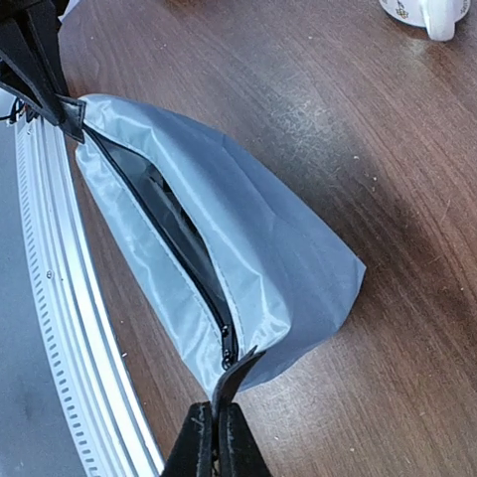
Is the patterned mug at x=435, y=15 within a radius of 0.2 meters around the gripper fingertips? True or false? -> false
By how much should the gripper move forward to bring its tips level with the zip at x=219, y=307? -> approximately 1.9 inches
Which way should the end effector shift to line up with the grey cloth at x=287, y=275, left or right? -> right
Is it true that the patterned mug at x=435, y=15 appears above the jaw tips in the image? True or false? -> true
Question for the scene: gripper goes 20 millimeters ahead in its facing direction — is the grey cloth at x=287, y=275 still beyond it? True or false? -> true
